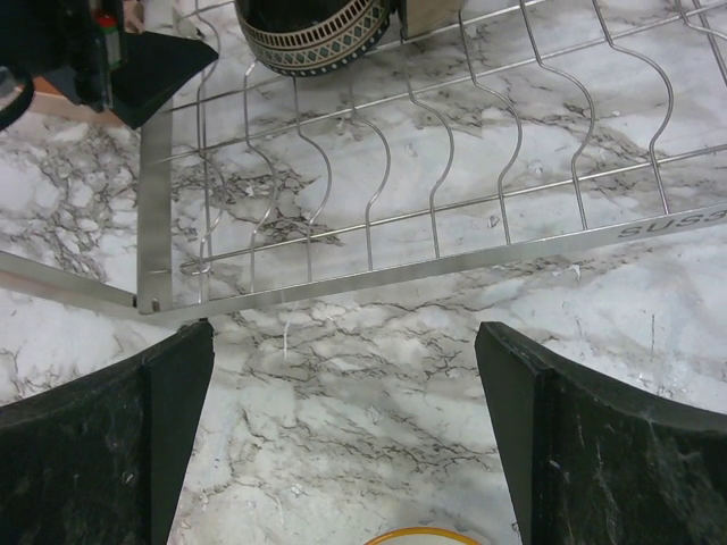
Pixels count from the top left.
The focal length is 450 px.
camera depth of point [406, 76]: 0.332 m
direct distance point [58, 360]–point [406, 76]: 0.356 m
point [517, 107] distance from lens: 0.304 m
